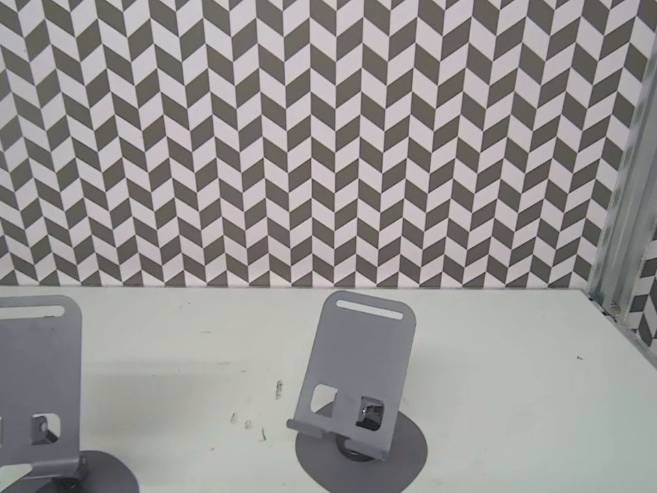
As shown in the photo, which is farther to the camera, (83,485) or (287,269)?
(287,269)

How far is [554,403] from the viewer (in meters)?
0.35

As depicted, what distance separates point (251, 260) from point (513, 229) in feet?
0.92

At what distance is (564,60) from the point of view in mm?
442

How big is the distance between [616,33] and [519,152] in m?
0.12

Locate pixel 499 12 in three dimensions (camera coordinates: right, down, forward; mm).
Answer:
(153, -194, 428)

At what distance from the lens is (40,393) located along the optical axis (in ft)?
0.70

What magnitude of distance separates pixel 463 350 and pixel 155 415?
259mm

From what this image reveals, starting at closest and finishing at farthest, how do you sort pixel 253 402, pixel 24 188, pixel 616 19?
pixel 253 402
pixel 616 19
pixel 24 188

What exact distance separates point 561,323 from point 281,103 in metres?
0.34

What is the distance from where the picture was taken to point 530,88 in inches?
17.71

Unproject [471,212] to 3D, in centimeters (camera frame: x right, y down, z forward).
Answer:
(15.0, -3.1, 49.1)

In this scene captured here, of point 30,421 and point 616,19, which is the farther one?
point 616,19

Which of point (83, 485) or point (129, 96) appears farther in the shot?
point (129, 96)

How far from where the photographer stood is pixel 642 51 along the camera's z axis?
43.6 cm

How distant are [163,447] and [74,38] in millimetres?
357

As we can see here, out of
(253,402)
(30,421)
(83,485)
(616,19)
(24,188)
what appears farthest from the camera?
(24,188)

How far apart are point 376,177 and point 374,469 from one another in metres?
0.28

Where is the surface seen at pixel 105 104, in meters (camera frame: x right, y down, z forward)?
(-0.217, -0.128, 0.450)

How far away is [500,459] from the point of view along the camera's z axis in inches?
11.60

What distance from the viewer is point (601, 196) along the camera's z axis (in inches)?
19.04

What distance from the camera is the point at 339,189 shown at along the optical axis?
0.48 m

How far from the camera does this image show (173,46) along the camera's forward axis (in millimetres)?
433
